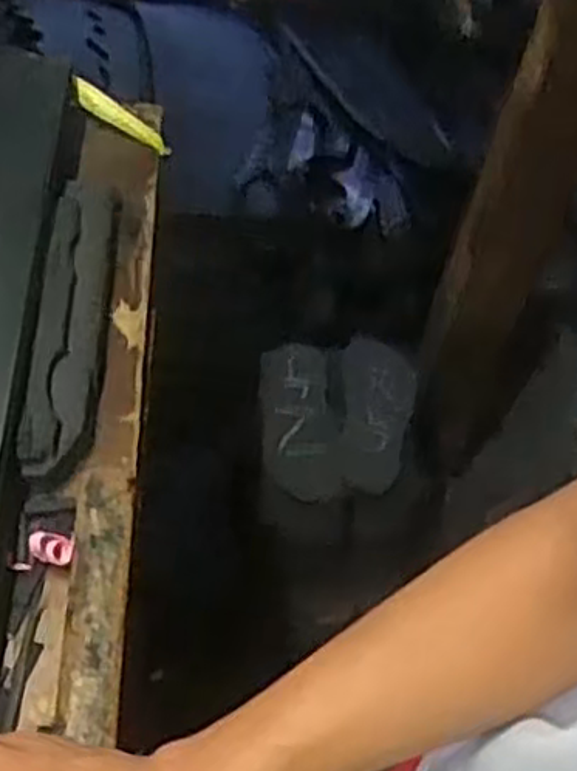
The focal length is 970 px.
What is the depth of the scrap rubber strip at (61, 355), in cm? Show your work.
Endpoints: (94, 186), (46, 489)
True size ≈ 23.3 cm
Size in pixels = √((94 - 46)² + (489 - 186)²) = 307 px
Distance from the camera = focal length × true size / size in pixels = 970 × 23.3 / 307 = 73.6 cm
